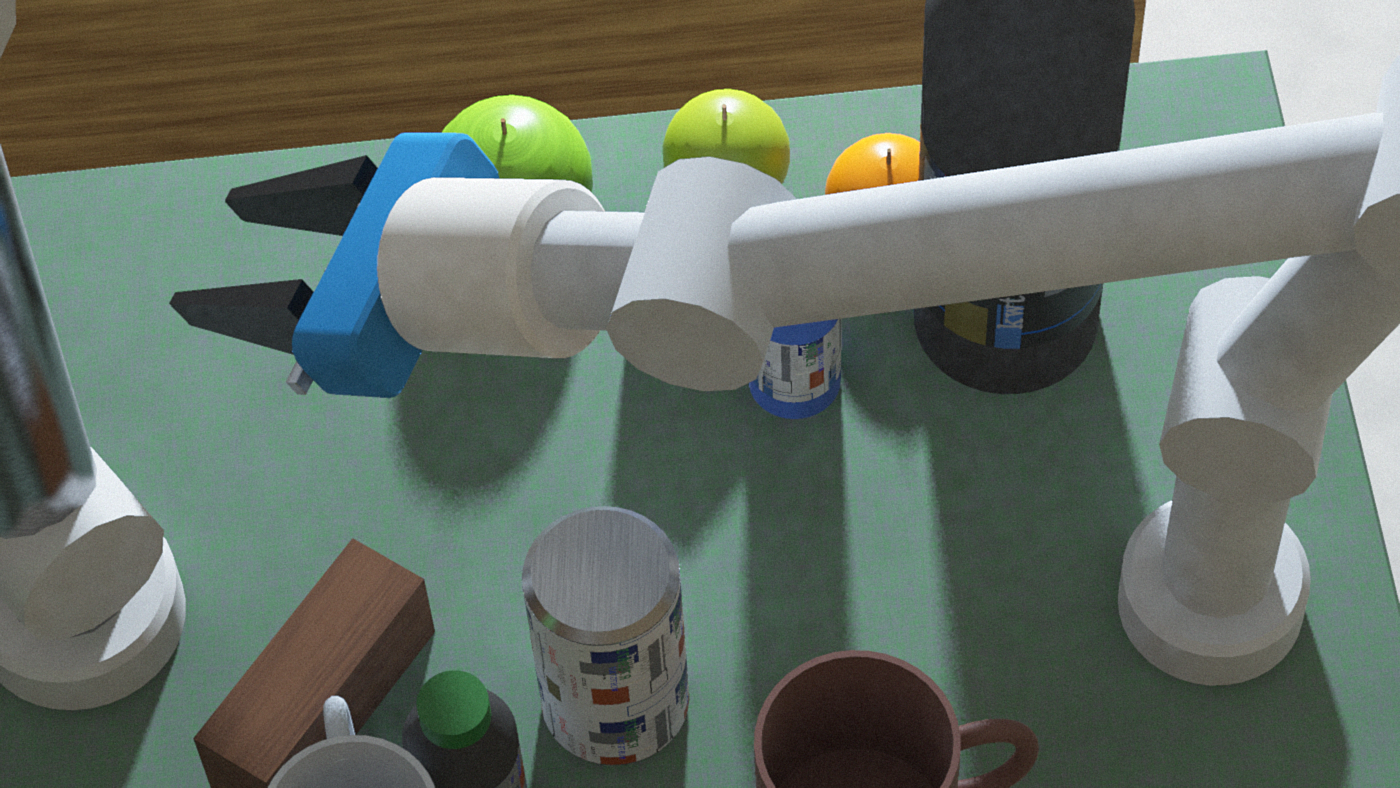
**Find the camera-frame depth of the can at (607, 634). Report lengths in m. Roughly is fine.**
1.4 m

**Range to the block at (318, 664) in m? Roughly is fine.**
1.5 m

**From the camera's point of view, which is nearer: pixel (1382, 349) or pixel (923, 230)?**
pixel (923, 230)

